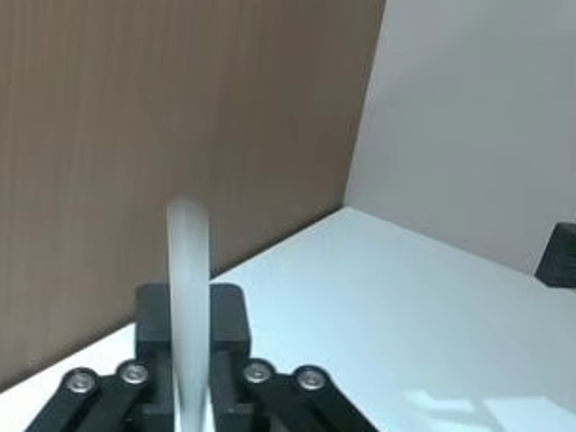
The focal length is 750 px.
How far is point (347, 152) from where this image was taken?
84.8 cm

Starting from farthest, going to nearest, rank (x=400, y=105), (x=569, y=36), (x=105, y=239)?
(x=400, y=105) → (x=569, y=36) → (x=105, y=239)

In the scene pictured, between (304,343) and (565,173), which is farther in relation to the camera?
(565,173)

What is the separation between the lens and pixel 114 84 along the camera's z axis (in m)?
0.467

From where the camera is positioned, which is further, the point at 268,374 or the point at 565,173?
the point at 565,173

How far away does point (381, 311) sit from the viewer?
686mm

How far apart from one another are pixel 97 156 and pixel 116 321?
151 mm

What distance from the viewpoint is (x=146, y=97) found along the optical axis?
50.2 centimetres

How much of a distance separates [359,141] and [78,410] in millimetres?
730

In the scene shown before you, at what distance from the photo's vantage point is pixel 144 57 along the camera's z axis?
19.06 inches

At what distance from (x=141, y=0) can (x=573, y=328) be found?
0.496 m

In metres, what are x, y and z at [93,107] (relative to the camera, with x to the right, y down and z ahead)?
(-0.123, -0.069, 0.458)

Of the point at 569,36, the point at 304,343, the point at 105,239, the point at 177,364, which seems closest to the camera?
the point at 177,364

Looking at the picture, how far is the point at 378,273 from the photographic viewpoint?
29.56 inches

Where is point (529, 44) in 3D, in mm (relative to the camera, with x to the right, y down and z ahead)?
(225, -164, 739)

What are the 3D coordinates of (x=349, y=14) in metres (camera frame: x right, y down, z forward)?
(0.059, -0.196, 0.727)

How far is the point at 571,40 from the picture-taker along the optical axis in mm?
719

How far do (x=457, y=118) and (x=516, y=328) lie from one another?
0.219m

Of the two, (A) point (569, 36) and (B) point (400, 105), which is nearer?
(A) point (569, 36)

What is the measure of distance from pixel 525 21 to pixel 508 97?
0.244ft

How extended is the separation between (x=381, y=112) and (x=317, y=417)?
0.698m

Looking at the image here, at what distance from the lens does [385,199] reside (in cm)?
86.5

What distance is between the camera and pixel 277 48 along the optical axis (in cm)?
63.3
